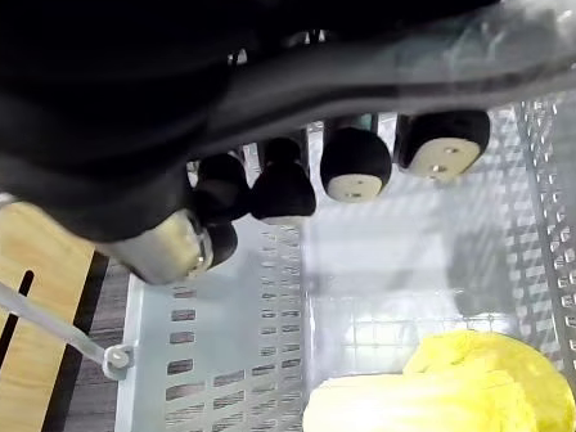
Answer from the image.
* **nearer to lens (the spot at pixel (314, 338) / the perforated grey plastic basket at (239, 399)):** the perforated grey plastic basket at (239, 399)
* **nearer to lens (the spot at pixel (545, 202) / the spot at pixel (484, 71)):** the spot at pixel (484, 71)
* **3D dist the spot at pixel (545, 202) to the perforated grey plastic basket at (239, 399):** 257 millimetres
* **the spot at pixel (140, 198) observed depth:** 70 millimetres
